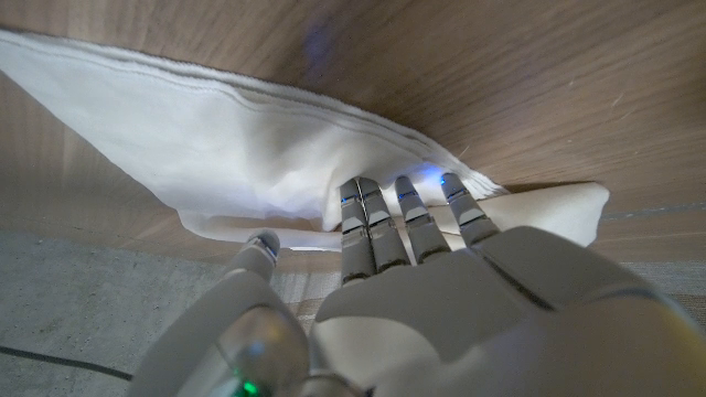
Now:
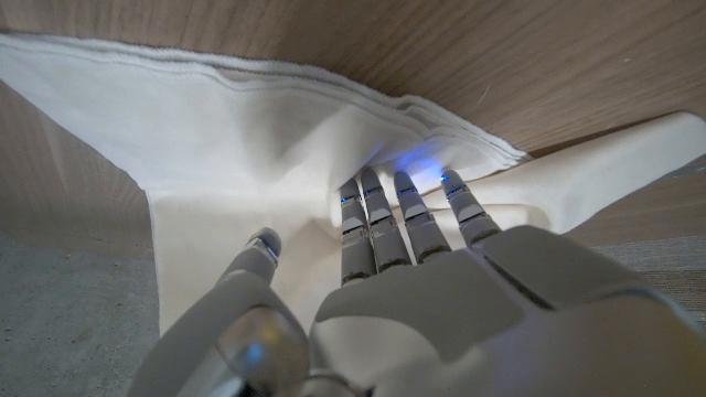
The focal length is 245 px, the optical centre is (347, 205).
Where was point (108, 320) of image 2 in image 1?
[81, 310]
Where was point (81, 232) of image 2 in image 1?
[62, 220]
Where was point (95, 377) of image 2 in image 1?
[63, 368]
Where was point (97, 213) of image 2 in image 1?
[88, 205]
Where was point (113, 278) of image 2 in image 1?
[87, 267]
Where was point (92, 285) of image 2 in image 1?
[64, 273]
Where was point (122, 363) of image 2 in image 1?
[94, 354]
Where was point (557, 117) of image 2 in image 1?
[520, 171]
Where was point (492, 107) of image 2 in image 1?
[470, 159]
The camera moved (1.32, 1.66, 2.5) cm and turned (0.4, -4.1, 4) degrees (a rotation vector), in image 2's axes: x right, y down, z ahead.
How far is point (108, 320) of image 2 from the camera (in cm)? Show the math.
In image 1: (81, 310)
Lens distortion: small, but non-square pixels can throw off triangulation
Depth ≈ 62.7 cm
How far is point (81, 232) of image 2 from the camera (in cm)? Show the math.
In image 1: (62, 220)
Lens distortion: small
With the camera's turn undone = (62, 220) rotated by (-0.4, 4.1, -4) degrees = (102, 238)
Shift in x = 102 − 81 = 21 px
Pixels from centre = 102 − 347 = -245 px
Depth = (focal length × move right − pixels from centre × move ahead) ÷ shift = (245 × 1.32 − (-245) × 2.5) ÷ 21 = (323.4 − (-612.5)) ÷ 21 = 935.9 ÷ 21 = 44.6 cm
